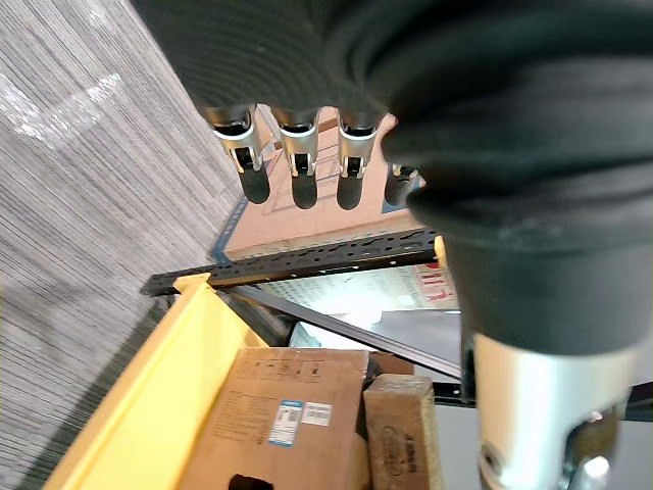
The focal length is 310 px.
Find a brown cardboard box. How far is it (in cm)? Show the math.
Pixel: (400, 408)
Endpoints: (368, 436), (435, 429)
Size in the image = sqrt((435 - 368)^2 + (436 - 429)^2) = 67 px
Real size ≈ 8.5 cm
Depth = focal length * real size / size in the image = 310 * 8.5 / 67 = 39.3 cm
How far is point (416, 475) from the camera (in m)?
0.37
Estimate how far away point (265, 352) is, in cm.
55.8
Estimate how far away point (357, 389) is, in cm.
42.9
